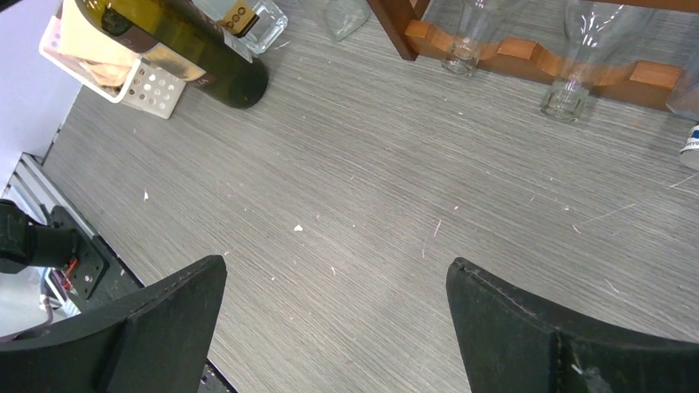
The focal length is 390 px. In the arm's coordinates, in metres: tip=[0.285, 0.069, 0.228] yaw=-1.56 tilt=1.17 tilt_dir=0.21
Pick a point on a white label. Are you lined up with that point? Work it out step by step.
White label: at (233, 43)
Where the gripper would land, going straight down: (444, 292)
Gap right in the image ≈ -0.203 m
Gap up in the image ≈ 0.281 m
Image right, in the arm's axes = (cos(yaw), sin(yaw)) = (cos(-1.56), sin(-1.56)) = (0.011, -1.000)
Image up, in the arm's axes = (-sin(yaw), cos(yaw)) = (1.000, 0.011)
Move = gap right × image right + gap up × image up = -0.203 × (0.011, -1.000) + 0.281 × (1.000, 0.011) = (0.279, 0.206) m
Target = tip + move = (0.285, 0.069) + (0.279, 0.206) = (0.564, 0.275) m
Length of the move = √(0.279² + 0.206²) = 0.347 m
Lined up (within 0.02 m)? 0.347 ≥ 0.02, so no
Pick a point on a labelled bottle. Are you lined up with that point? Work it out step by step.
Labelled bottle: at (163, 28)
Where the gripper would land, going straight down: (444, 292)
Gap right in the image ≈ -0.213 m
Gap up in the image ≈ 0.243 m
Image right, in the arm's axes = (cos(yaw), sin(yaw)) = (cos(-1.56), sin(-1.56)) = (0.011, -1.000)
Image up, in the arm's axes = (-sin(yaw), cos(yaw)) = (1.000, 0.011)
Move = gap right × image right + gap up × image up = -0.213 × (0.011, -1.000) + 0.243 × (1.000, 0.011) = (0.241, 0.216) m
Target = tip + move = (0.285, 0.069) + (0.241, 0.216) = (0.526, 0.285) m
Length of the move = √(0.241² + 0.216²) = 0.324 m
Lined up (within 0.02 m)? 0.324 ≥ 0.02, so no
